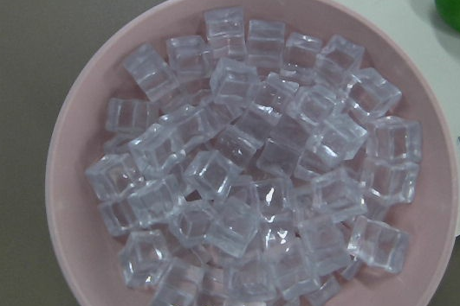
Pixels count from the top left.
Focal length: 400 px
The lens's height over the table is 12 inches.
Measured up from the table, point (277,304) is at 2 inches.
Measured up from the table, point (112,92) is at 3 inches.
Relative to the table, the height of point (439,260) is 4 inches.
